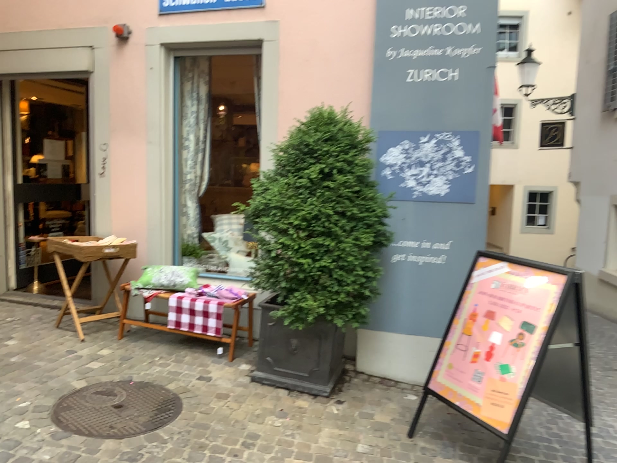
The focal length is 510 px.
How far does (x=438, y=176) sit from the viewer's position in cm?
363

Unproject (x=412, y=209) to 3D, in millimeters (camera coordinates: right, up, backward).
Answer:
(781, 158, -3699)

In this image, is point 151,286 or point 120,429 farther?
point 151,286

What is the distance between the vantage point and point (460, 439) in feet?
9.64

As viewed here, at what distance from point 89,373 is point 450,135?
2.92 m

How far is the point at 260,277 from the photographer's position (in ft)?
11.3

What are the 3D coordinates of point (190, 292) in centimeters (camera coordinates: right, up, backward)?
(-86, -46, -393)

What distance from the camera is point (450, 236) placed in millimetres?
3664

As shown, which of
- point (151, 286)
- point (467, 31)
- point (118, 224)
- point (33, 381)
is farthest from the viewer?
point (118, 224)

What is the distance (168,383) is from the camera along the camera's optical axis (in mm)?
3332

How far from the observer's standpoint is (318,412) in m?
3.10

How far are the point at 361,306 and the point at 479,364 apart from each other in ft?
2.66

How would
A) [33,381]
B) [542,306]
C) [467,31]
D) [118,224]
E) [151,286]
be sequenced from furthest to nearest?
[118,224], [151,286], [467,31], [33,381], [542,306]

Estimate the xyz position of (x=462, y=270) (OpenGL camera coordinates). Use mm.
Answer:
(1131, -272, -3654)

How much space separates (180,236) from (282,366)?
190 cm

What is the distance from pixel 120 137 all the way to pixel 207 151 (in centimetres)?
77

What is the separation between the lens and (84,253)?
12.9 ft

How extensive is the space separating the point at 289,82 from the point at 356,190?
136 centimetres

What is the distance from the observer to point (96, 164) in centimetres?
497

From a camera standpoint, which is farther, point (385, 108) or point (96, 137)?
point (96, 137)

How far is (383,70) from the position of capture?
3781 millimetres

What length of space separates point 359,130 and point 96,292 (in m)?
3.00
